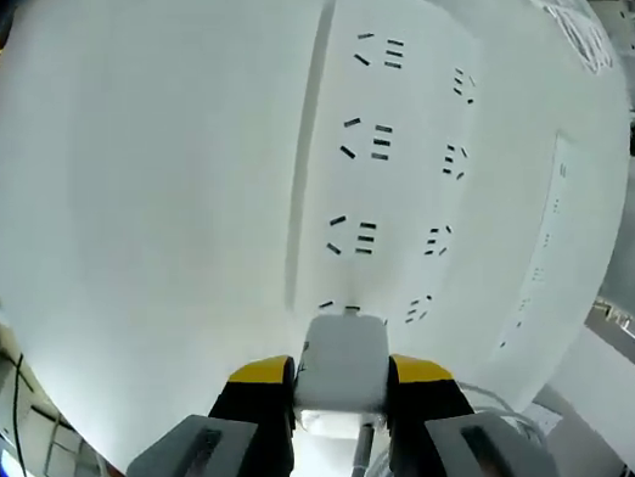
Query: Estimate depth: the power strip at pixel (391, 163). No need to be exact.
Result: 114mm
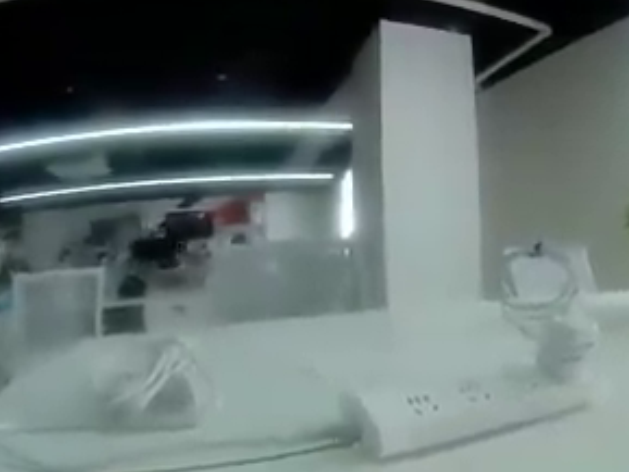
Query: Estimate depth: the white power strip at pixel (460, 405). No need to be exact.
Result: 288mm
